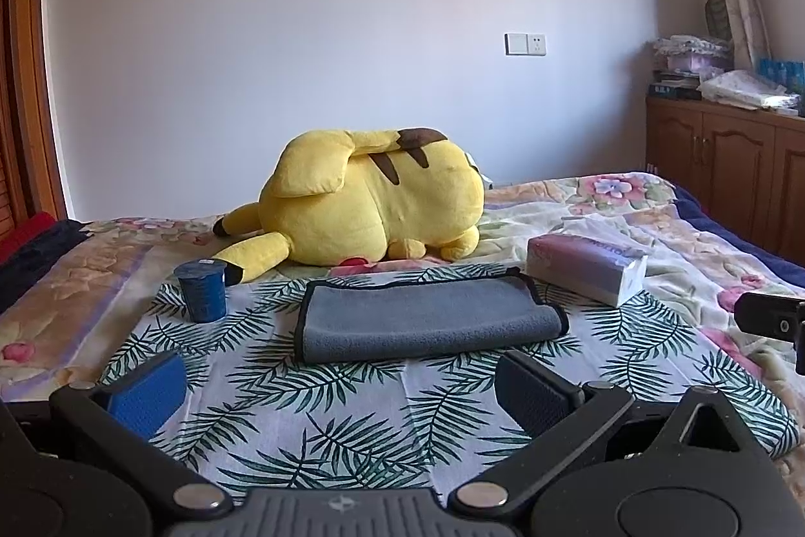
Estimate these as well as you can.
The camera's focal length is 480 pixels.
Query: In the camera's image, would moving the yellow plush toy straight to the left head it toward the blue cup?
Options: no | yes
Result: yes
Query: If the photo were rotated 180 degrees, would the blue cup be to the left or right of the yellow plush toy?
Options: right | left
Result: right
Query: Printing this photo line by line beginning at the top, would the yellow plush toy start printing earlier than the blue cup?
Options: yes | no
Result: yes
